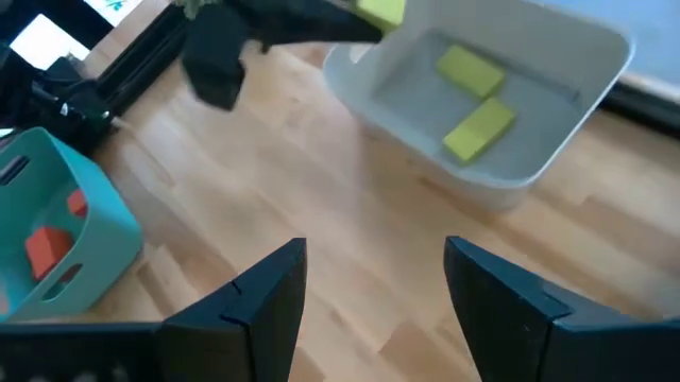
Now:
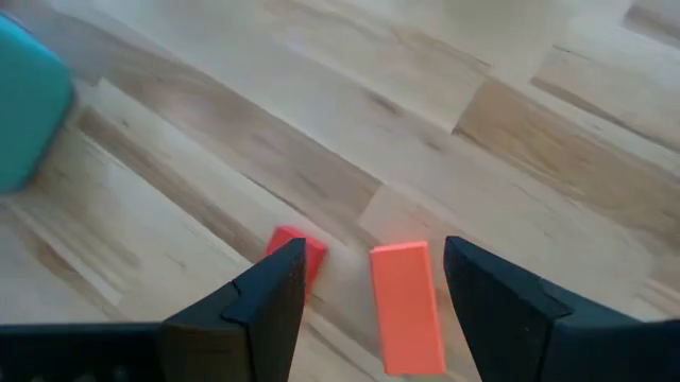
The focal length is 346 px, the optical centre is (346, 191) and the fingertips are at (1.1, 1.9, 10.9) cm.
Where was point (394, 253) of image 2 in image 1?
out of view
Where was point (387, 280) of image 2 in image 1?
out of view
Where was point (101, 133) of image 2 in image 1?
[150, 284]
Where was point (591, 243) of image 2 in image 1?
out of view
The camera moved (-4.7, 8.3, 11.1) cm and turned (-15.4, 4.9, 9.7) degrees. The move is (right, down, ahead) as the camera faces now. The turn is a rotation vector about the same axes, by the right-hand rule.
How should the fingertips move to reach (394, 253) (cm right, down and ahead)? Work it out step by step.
In image 1: out of view, so can't triangulate
Depth by eye ≈ 16.8 cm
Right of the camera = (x − centre x) × depth / focal length = (394 − 346) × 16.8 / 346 = 2.3 cm
Down from the camera = (y − centre y) × depth / focal length = (253 − 191) × 16.8 / 346 = 3.0 cm
Offset = (right, down, depth) − fingertips = (2.3, 3.0, 16.8) − (1.1, 1.9, 10.9) = (1.2, 1.1, 5.9) cm
Between the fingers? no
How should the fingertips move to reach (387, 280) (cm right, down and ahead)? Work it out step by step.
In image 1: out of view, so can't triangulate
Depth by eye ≈ 16.9 cm
Right of the camera = (x − centre x) × depth / focal length = (387 − 346) × 16.9 / 346 = 2.0 cm
Down from the camera = (y − centre y) × depth / focal length = (280 − 191) × 16.9 / 346 = 4.3 cm
Offset = (right, down, depth) − fingertips = (2.0, 4.3, 16.9) − (1.1, 1.9, 10.9) = (0.9, 2.4, 6.0) cm
Between the fingers? no
